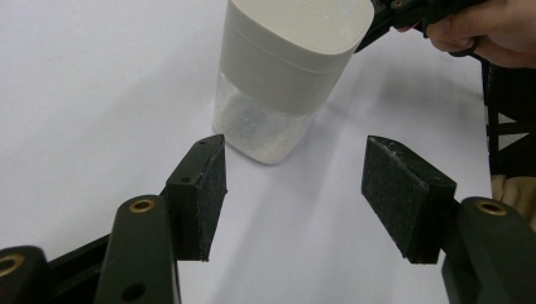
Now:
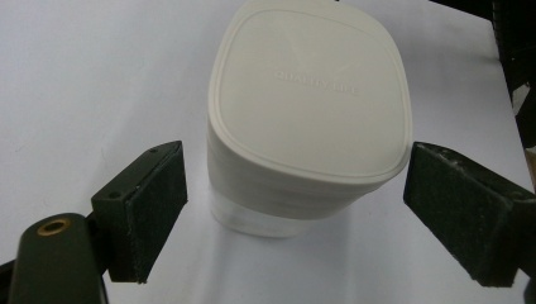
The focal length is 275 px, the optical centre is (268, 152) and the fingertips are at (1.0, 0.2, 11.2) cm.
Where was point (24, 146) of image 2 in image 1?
[86, 51]
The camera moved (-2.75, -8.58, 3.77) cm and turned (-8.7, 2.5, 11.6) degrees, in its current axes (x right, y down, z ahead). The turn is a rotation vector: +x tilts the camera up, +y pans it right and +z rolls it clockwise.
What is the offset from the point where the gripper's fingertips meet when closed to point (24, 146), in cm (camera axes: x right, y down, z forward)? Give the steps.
Match in image 1: (86, 51)
Lens distortion: small
Without the rotation = (86, 51) rotated by (8.7, -2.5, -11.6) degrees = (33, 41)
Shift in y = 41 − 146 = -105 px
Pixels from centre = 41 − 152 = -111 px
Depth = (focal length × move down − pixels from centre × move ahead) ÷ shift = (275 × (-8.58) − (-111) × 3.77) ÷ (-105) = (-2359.5 − (-418.47)) ÷ (-105) = -1941.03 ÷ (-105) = 18.5 cm
Right of the camera ≈ -16.6 cm
Down from the camera ≈ -0.4 cm
From the fingertips = (right, down, depth) − fingertips = (-16.6, -0.4, 18.5) − (1.0, 0.2, 11.2) = (-17.6, -0.6, 7.3) cm
Between the fingers? no
